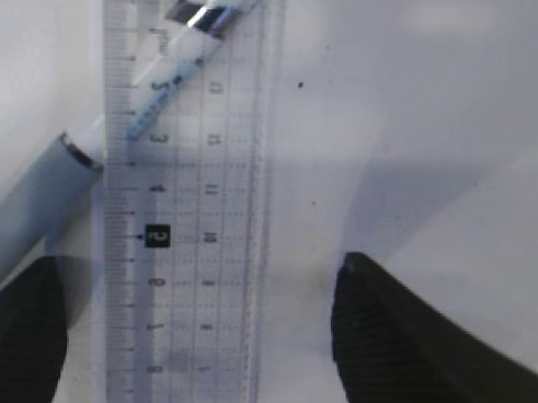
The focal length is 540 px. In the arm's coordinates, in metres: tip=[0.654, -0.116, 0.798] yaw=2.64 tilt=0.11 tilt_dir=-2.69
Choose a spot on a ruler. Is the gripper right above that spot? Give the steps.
Ruler: pixel (186, 186)
Where the gripper would land: (197, 270)
Error right in the picture: about -0.003 m
Error up in the picture: about 0.022 m
Picture right, in the arm's axes = (cos(yaw), sin(yaw)) = (cos(2.64), sin(2.64)) = (-0.877, 0.481)
Picture up, in the arm's axes = (-sin(yaw), cos(yaw)) = (-0.481, -0.877)
Move = error right * picture right + error up * picture up = -0.003 * (-0.877, 0.481) + 0.022 * (-0.481, -0.877) = (-0.008, -0.021) m
Target = tip + move = (0.654, -0.116) + (-0.008, -0.021) = (0.646, -0.137) m
Length of the move = sqrt((-0.008)^2 + (-0.021)^2) = 0.022 m
Lined up (within 0.02 m)? 0.022 >= 0.02, so no
